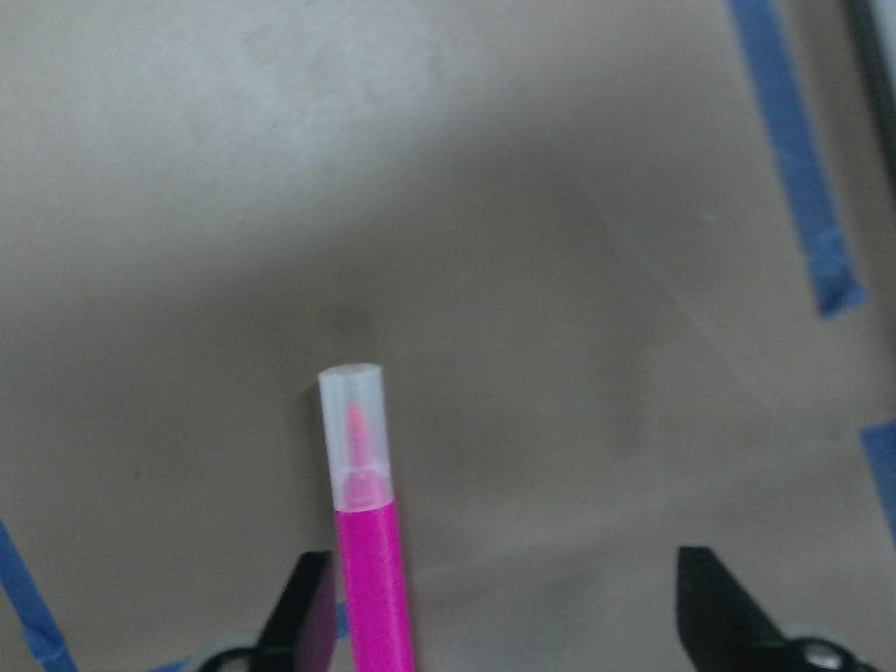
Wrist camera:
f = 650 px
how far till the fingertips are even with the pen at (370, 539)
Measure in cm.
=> 3.1 centimetres in the pointing direction.
